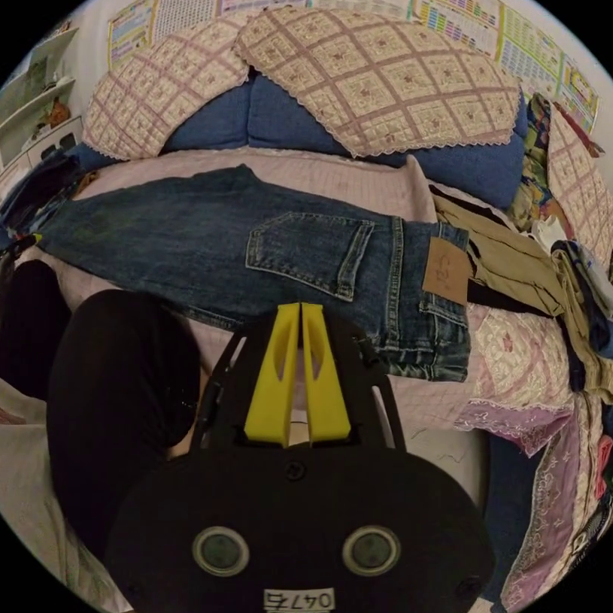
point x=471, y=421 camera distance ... 17in
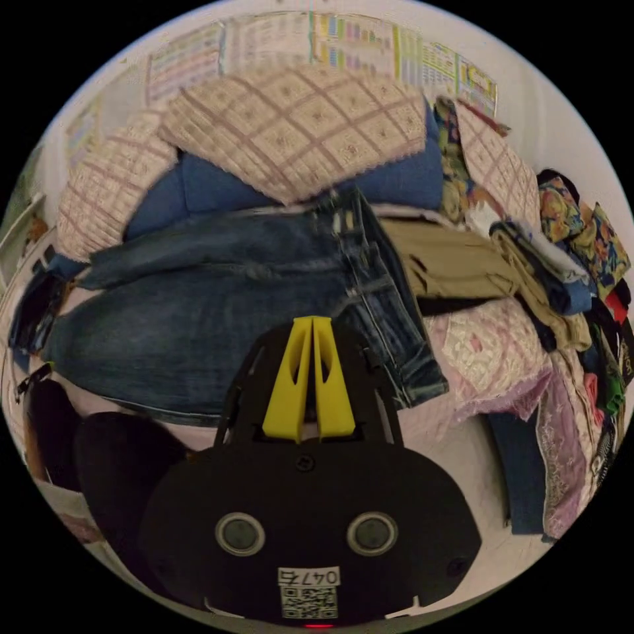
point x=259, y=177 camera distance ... 23in
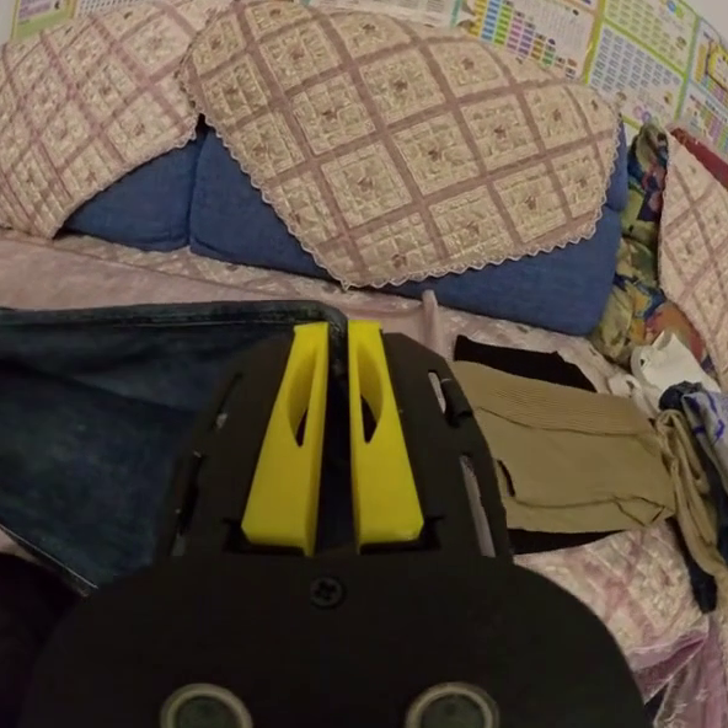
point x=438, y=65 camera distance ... 26in
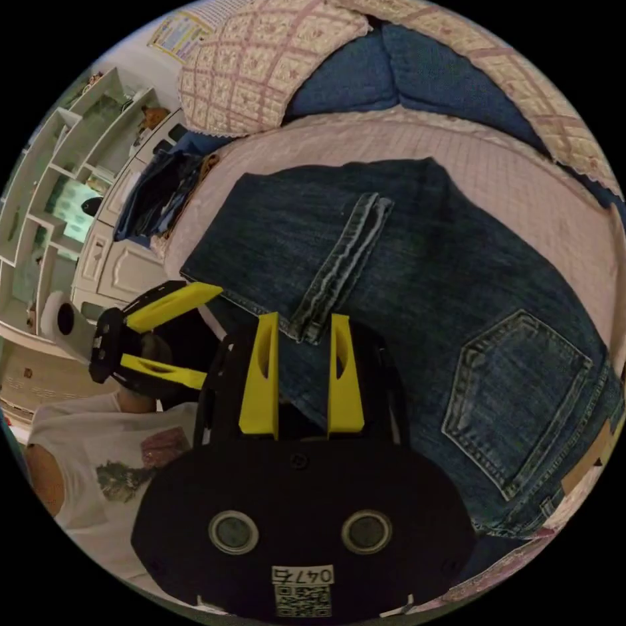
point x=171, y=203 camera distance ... 28in
